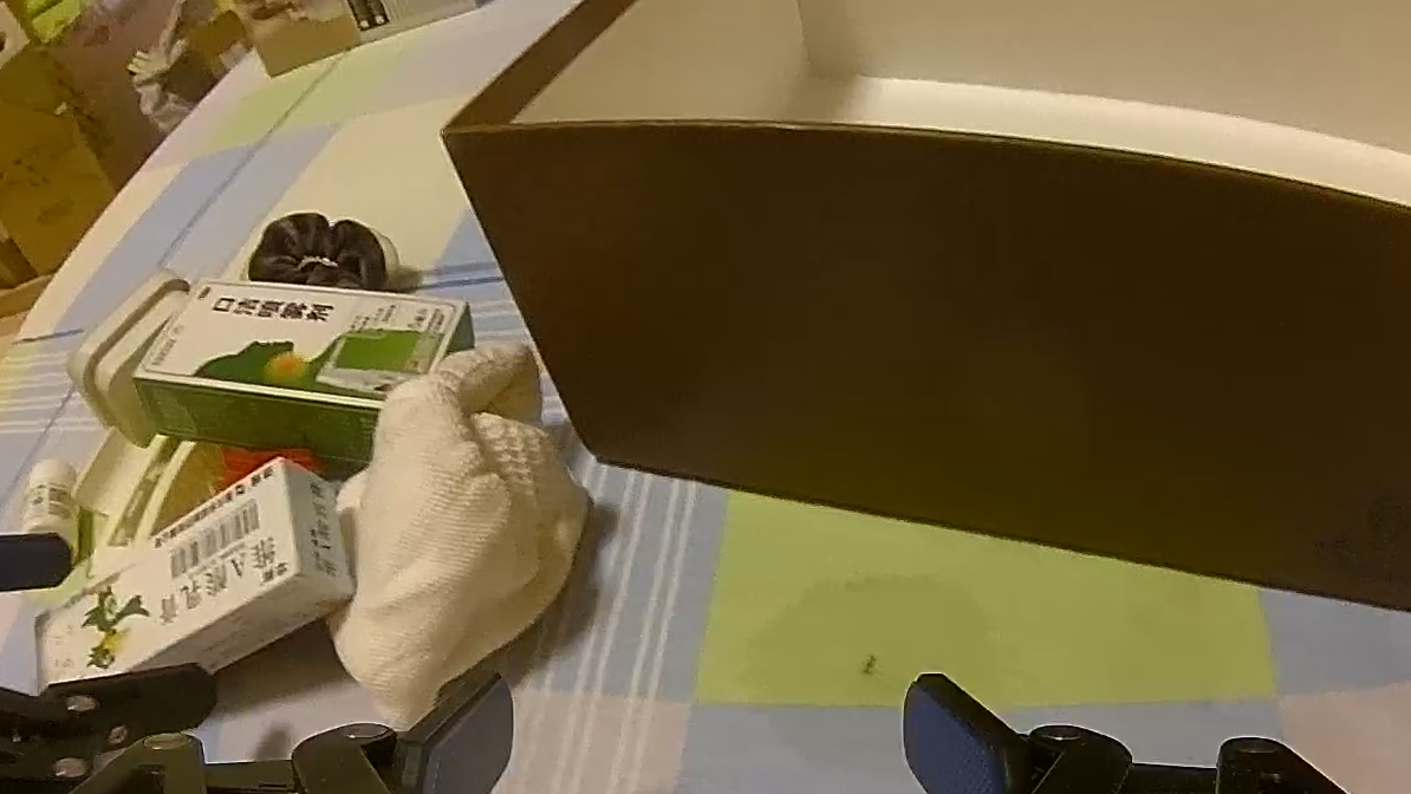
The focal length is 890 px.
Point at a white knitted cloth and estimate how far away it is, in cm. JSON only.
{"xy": [463, 527], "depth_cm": 20.7}
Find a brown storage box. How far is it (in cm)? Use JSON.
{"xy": [1179, 217], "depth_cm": 13.2}
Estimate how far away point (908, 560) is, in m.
0.230
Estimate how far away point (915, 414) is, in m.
0.202
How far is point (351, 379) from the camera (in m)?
0.268
